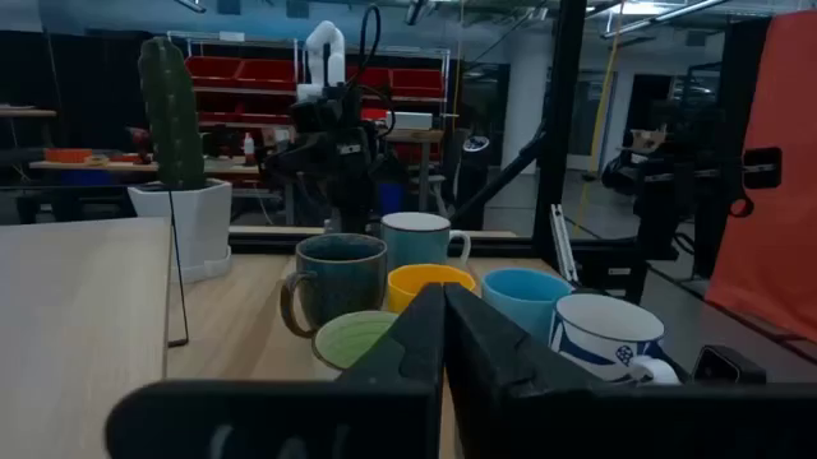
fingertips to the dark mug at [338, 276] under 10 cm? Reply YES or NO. NO
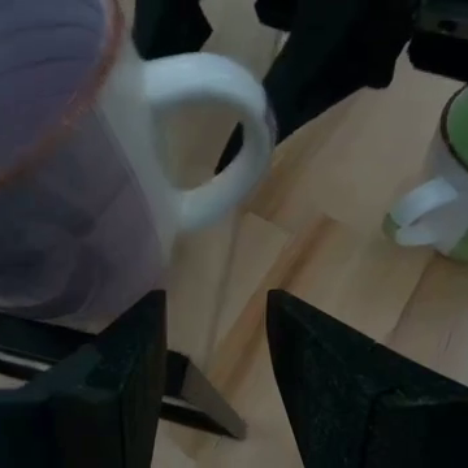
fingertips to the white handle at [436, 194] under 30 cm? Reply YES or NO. YES
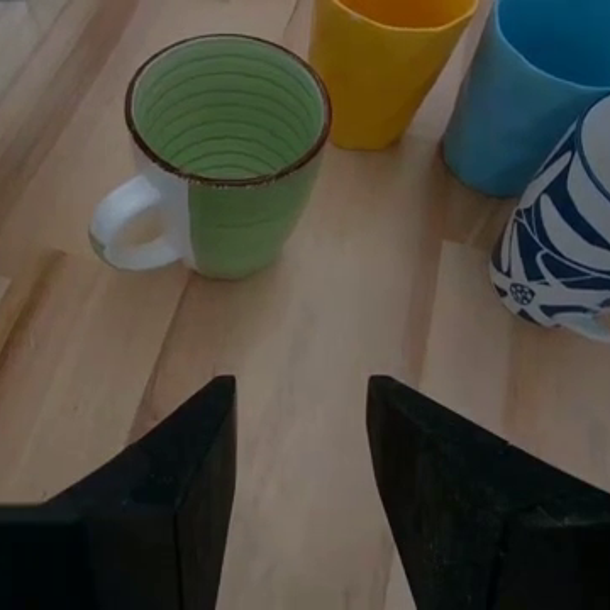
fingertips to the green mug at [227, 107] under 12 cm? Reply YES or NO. NO
